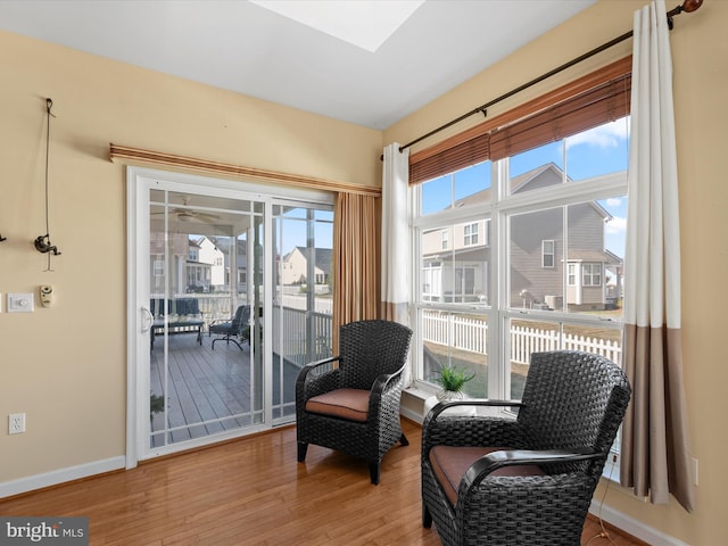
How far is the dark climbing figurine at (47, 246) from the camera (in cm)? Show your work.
Edge pixels: (40, 235), (55, 256)
Actual size ≈ 16.0 cm
Apparent size = √((55 - 40)² + (256 - 235)²) = 26 px
Focal length ≈ 360 px
Depth = focal length · actual size / apparent size = 360 · 16.0 / 26 = 221.5 cm
